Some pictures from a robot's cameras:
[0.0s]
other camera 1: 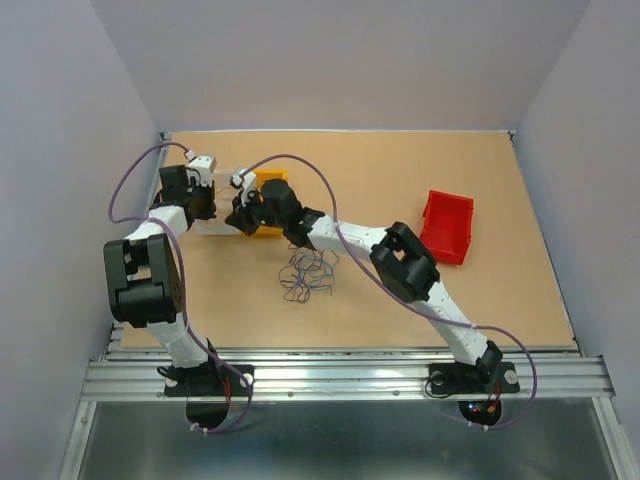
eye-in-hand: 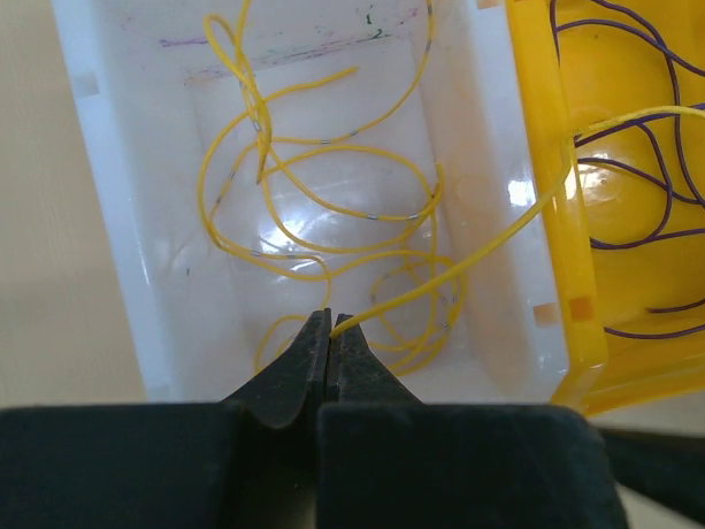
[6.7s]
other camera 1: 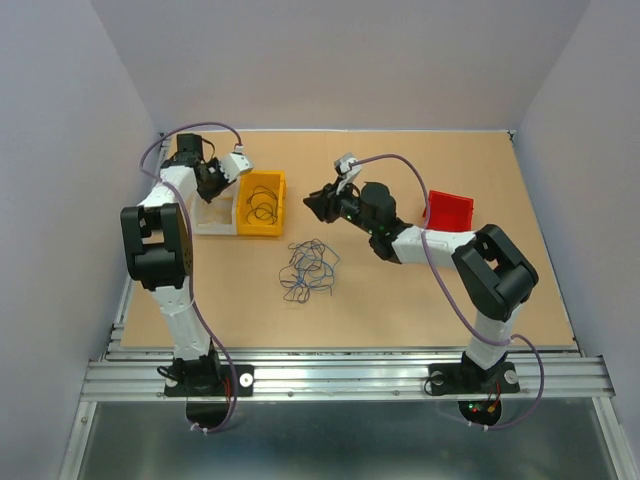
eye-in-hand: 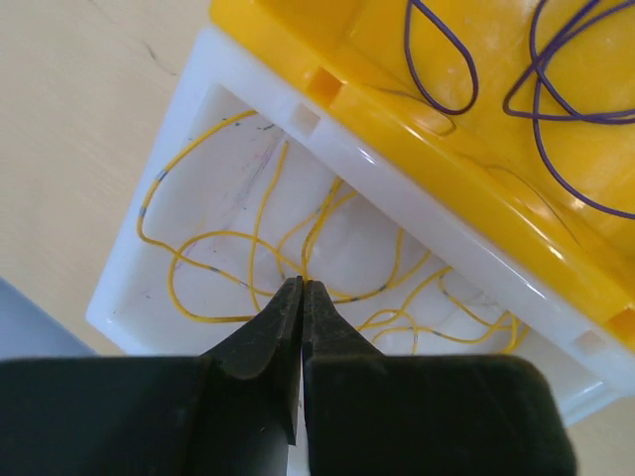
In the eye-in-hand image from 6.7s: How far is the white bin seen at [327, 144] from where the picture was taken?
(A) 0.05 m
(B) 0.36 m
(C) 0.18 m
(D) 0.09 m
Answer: D
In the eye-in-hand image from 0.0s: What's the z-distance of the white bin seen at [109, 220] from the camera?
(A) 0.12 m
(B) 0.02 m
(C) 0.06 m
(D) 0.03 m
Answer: A
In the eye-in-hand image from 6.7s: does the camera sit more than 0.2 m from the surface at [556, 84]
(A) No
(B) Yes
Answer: A
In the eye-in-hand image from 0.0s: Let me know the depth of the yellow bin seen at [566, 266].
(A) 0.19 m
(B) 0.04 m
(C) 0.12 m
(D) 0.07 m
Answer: C
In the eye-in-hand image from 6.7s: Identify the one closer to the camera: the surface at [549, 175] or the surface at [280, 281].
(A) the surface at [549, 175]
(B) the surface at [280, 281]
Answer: A
